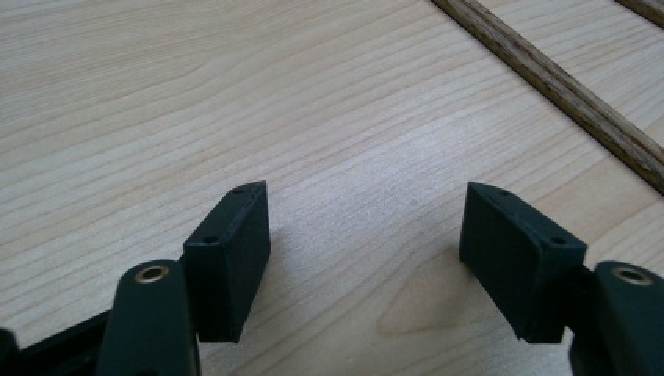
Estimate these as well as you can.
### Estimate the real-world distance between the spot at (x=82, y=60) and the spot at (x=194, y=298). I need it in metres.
0.144 m.

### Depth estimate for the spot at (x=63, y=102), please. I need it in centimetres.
13.9 cm.

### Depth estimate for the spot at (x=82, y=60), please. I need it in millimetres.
152 mm.

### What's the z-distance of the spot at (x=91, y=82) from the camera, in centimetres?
14.5 cm.

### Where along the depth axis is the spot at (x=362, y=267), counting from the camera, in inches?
4.1 in.

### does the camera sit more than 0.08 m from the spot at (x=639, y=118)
Yes.

